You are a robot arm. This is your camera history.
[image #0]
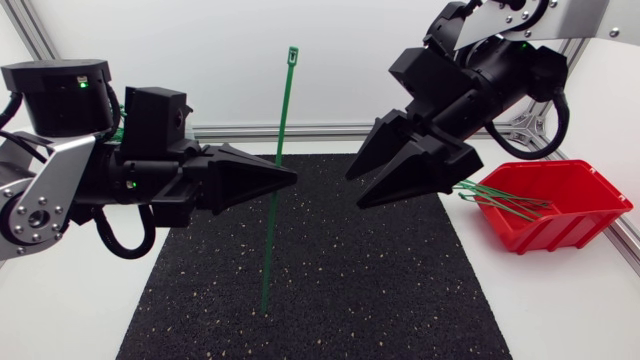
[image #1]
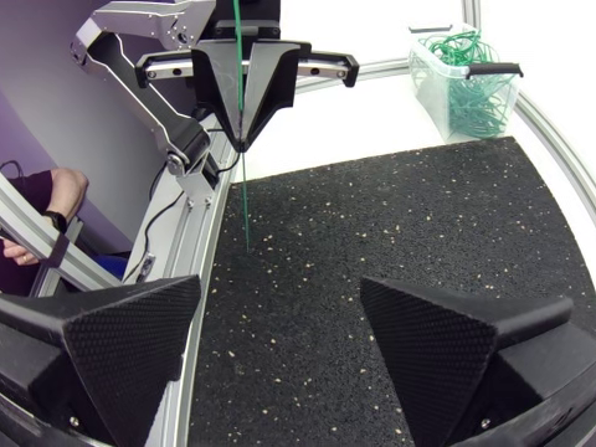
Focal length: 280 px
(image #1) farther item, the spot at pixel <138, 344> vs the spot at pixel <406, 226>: spot at pixel <406, 226>
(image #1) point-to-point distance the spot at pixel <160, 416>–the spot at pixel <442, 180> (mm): 548
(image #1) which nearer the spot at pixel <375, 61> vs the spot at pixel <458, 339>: spot at pixel <458, 339>
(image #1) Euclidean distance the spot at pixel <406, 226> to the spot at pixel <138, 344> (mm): 385
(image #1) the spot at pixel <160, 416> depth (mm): 279
